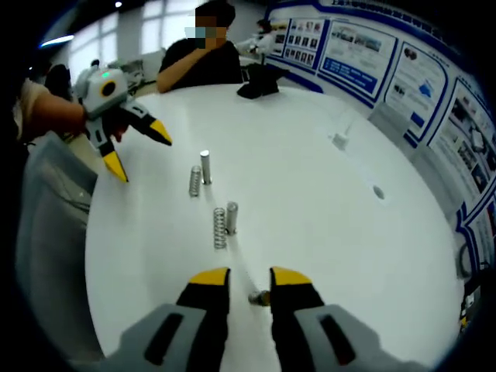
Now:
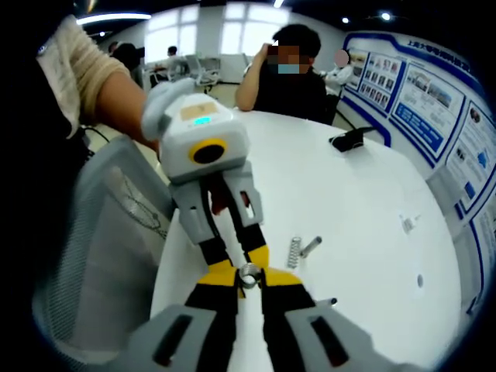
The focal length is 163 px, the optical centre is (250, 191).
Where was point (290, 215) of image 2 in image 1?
[192, 155]
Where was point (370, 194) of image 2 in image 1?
[286, 123]
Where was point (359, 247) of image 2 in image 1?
[279, 166]
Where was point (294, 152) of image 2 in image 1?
[199, 109]
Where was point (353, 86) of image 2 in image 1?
[277, 53]
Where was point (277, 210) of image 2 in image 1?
[179, 154]
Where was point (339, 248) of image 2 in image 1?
[252, 169]
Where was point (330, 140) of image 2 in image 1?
[237, 91]
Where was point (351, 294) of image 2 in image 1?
[281, 212]
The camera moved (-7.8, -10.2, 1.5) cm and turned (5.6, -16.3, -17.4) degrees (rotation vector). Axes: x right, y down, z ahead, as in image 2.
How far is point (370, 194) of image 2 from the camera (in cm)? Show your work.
In image 1: (286, 123)
Lens distortion: too large to triangulate
Depth by eye ≈ 36.9 cm
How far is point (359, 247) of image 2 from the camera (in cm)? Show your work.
In image 1: (279, 166)
Lens distortion: too large to triangulate
Depth by eye ≈ 25.9 cm
